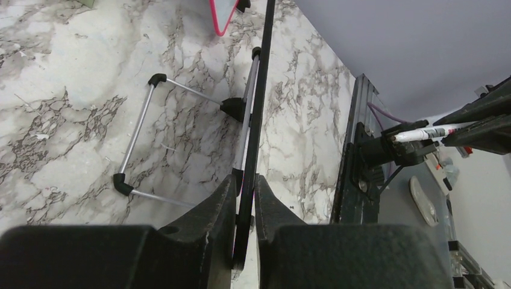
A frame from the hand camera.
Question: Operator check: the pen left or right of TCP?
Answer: Right

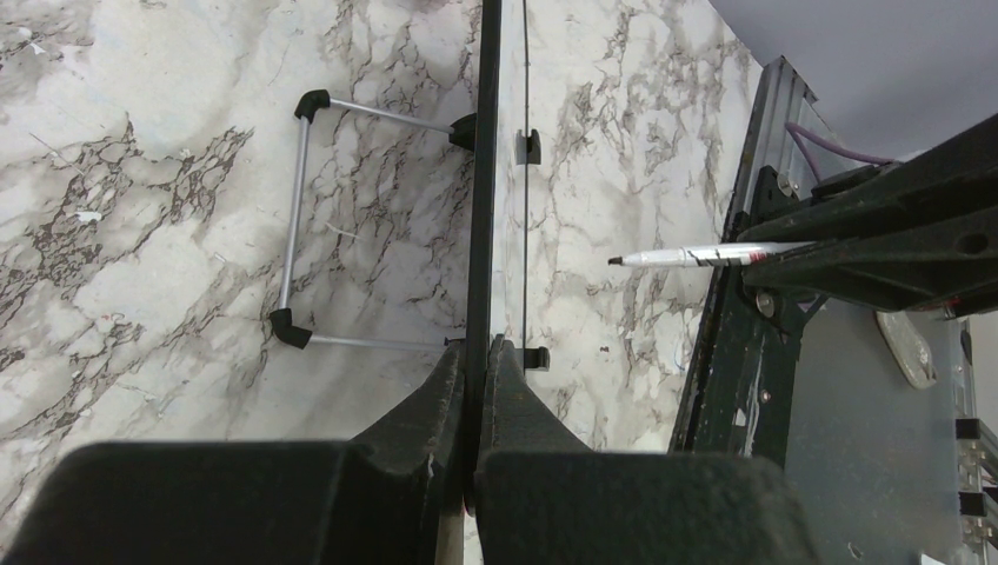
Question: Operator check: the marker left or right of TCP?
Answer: Right

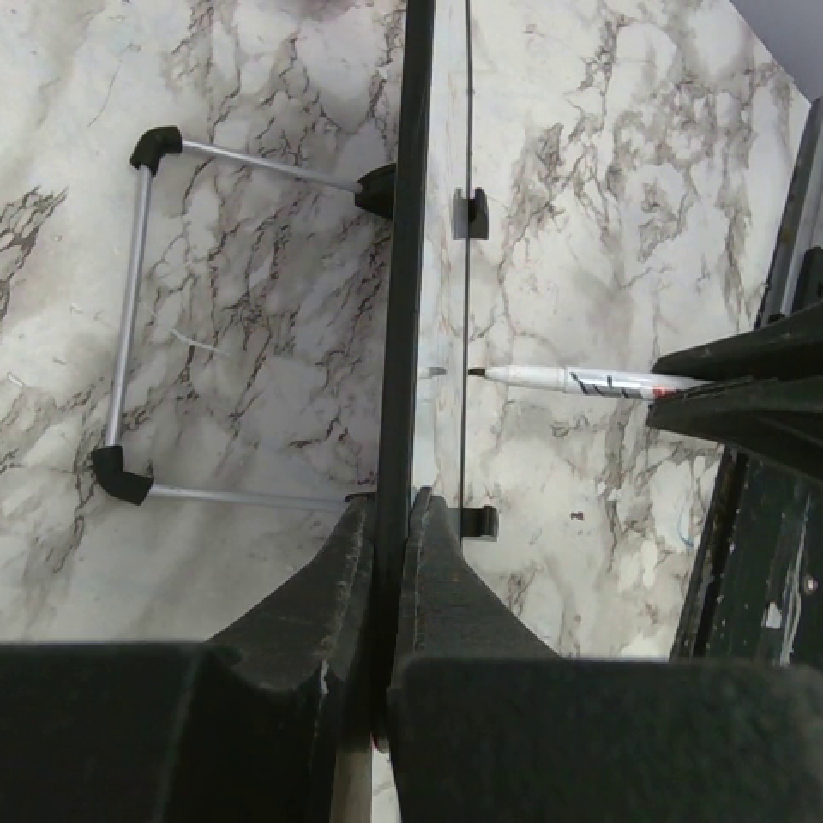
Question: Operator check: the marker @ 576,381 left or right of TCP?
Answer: Right

